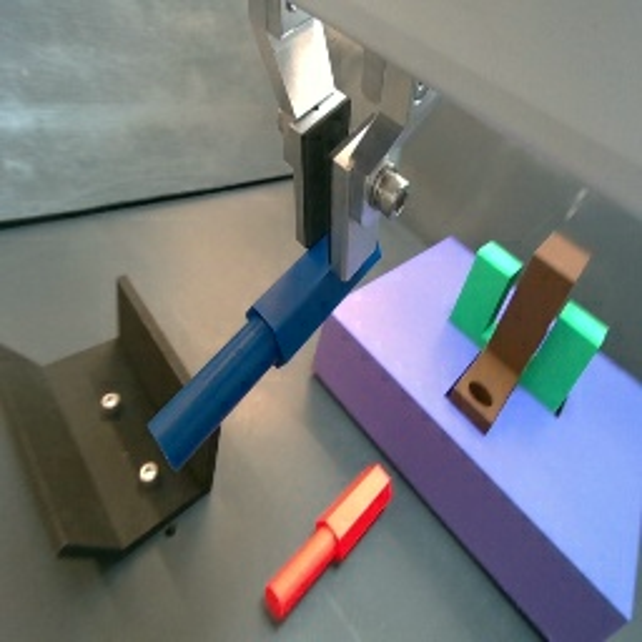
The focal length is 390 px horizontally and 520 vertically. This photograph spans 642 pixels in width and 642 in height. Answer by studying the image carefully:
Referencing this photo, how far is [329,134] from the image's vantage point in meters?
0.15

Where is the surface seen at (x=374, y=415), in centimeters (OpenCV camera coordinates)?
(4.7, 5.5, 30.1)

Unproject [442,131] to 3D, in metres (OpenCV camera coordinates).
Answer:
(0.176, -0.194, 0.533)

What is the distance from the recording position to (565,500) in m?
0.25

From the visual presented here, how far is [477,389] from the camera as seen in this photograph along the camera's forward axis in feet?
0.95

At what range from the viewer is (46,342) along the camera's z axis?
11.12 inches

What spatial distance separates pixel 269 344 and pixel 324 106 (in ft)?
0.23

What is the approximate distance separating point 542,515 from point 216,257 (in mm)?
325

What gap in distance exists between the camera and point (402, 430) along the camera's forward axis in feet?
0.94

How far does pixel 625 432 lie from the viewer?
31.7cm

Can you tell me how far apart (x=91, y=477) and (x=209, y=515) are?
0.07 m

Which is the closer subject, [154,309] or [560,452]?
[560,452]

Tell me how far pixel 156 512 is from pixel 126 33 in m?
0.40

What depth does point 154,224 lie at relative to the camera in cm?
41.0

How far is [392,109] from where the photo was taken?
0.11 m

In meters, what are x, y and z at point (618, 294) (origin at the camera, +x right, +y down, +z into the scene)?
(0.342, -0.022, 0.435)

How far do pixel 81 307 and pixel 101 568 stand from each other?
169 mm

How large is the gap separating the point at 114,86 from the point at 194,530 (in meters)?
0.36

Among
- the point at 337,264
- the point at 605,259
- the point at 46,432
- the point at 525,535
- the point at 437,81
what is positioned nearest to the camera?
the point at 437,81

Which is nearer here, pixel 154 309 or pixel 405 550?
pixel 405 550

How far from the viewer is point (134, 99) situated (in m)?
0.43

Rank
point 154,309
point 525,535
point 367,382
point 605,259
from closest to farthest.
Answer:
point 525,535 < point 367,382 < point 154,309 < point 605,259

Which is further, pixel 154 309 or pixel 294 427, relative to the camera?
pixel 154 309
